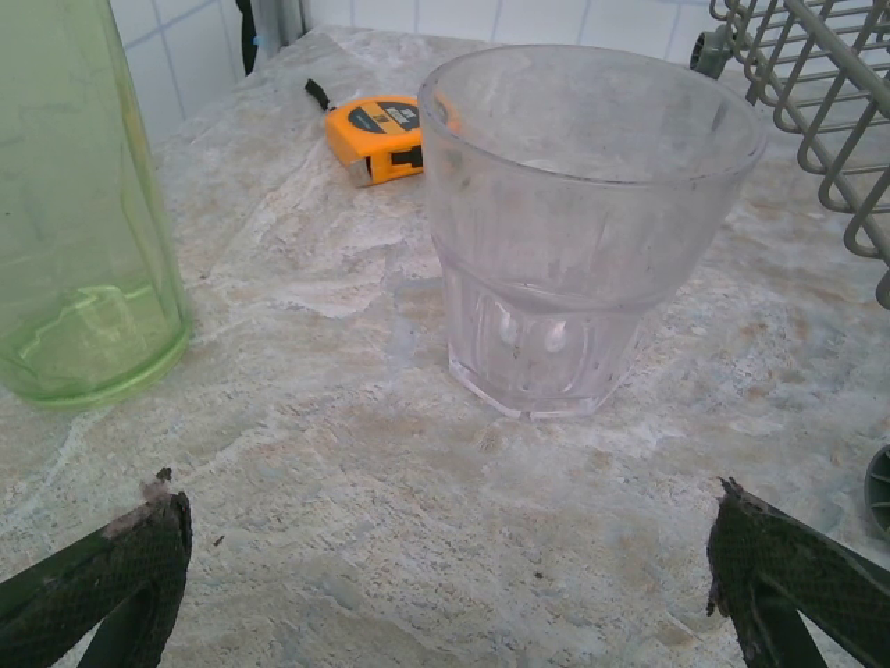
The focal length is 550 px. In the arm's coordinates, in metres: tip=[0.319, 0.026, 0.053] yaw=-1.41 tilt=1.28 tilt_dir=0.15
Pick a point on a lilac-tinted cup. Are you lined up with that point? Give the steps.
Lilac-tinted cup: pixel (584, 223)
Spot straight below the gripper: (440, 624)
Gap right in the image: about 0.027 m
Gap up in the image: about 0.052 m
Image right, in the arm's axes = (cos(yaw), sin(yaw)) = (cos(-1.41), sin(-1.41)) = (0.160, -0.987)
Image up, in the arm's axes = (-sin(yaw), cos(yaw)) = (0.987, 0.160)
Move = gap right * image right + gap up * image up = 0.027 * (0.160, -0.987) + 0.052 * (0.987, 0.160) = (0.056, -0.018) m
Target = tip + move = (0.319, 0.026) + (0.056, -0.018) = (0.375, 0.008) m
Length of the move = sqrt(0.056^2 + (-0.018)^2) = 0.059 m
Lined up (within 0.02 m)? 0.059 >= 0.02, so no
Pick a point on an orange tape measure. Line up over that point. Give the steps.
Orange tape measure: pixel (376, 132)
Spot straight below the gripper: (440, 624)
Gap right in the image: about -0.035 m
Gap up in the image: about 0.220 m
Image right, in the arm's axes = (cos(yaw), sin(yaw)) = (cos(-1.41), sin(-1.41)) = (0.160, -0.987)
Image up, in the arm's axes = (-sin(yaw), cos(yaw)) = (0.987, 0.160)
Move = gap right * image right + gap up * image up = -0.035 * (0.160, -0.987) + 0.220 * (0.987, 0.160) = (0.212, 0.070) m
Target = tip + move = (0.319, 0.026) + (0.212, 0.070) = (0.531, 0.096) m
Length of the move = sqrt(0.212^2 + 0.070^2) = 0.223 m
Lined up before the move (within 0.02 m)? 0.223 >= 0.02, so no
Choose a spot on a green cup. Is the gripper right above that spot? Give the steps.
Green cup: pixel (77, 209)
Spot straight below the gripper: (440, 624)
Gap right in the image: about -0.100 m
Gap up in the image: about 0.080 m
Image right, in the arm's axes = (cos(yaw), sin(yaw)) = (cos(-1.41), sin(-1.41)) = (0.160, -0.987)
Image up, in the arm's axes = (-sin(yaw), cos(yaw)) = (0.987, 0.160)
Move = gap right * image right + gap up * image up = -0.100 * (0.160, -0.987) + 0.080 * (0.987, 0.160) = (0.063, 0.112) m
Target = tip + move = (0.319, 0.026) + (0.063, 0.112) = (0.382, 0.138) m
Length of the move = sqrt(0.063^2 + 0.112^2) = 0.129 m
Lined up (within 0.02 m)? 0.129 >= 0.02, so no
